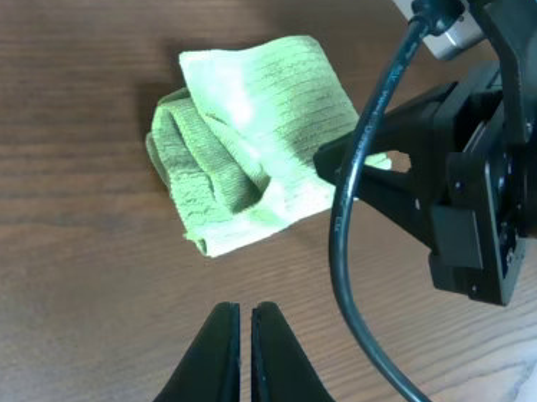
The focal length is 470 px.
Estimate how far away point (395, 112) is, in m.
0.220
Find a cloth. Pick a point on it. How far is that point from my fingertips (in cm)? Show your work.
Where the fingertips would meet: at (237, 323), depth ≈ 9.5 cm
Cloth: at (262, 106), depth ≈ 30.2 cm
Forward = object depth - fingertip depth = 30.2 - 9.5 = 20.7 cm
Right of the fingertips ≈ 1.4 cm
Down from the fingertips ≈ -6.7 cm
Straight-line distance = √(forward² + right² + down²) = √(20.7² + 1.4² + (-6.7)²) = 21.8 cm
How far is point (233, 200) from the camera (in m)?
0.267
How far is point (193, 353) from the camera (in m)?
0.070
